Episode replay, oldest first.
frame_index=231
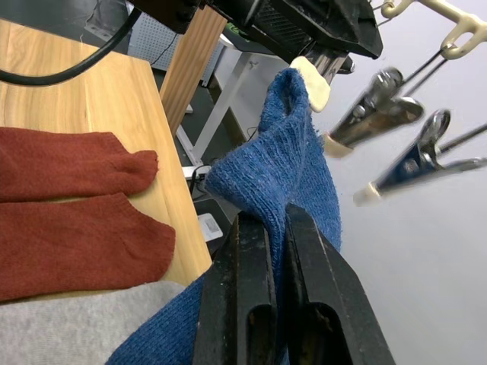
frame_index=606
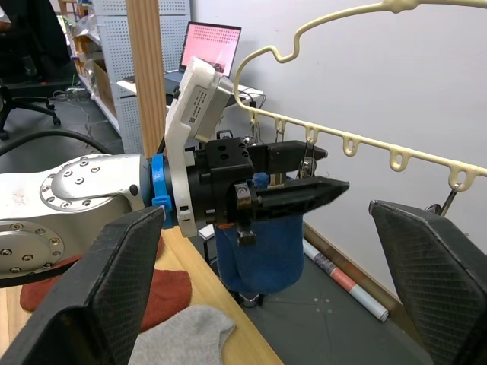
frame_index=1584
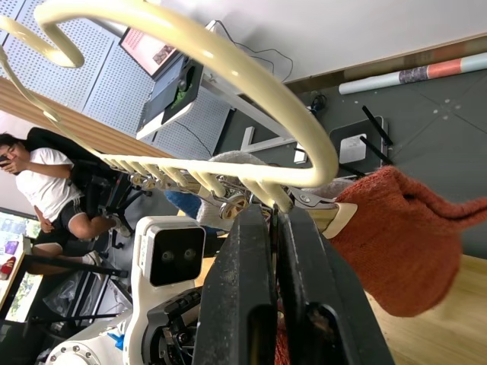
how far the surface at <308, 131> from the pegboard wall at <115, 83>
172.1 centimetres.
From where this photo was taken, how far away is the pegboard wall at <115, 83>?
155.9 centimetres.
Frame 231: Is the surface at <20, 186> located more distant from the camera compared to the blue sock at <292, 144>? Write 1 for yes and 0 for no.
1
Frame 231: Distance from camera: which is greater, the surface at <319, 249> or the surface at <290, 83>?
The surface at <290, 83>.
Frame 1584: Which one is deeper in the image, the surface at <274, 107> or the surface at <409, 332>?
The surface at <409, 332>.
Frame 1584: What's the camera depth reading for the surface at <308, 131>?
6.4 centimetres.
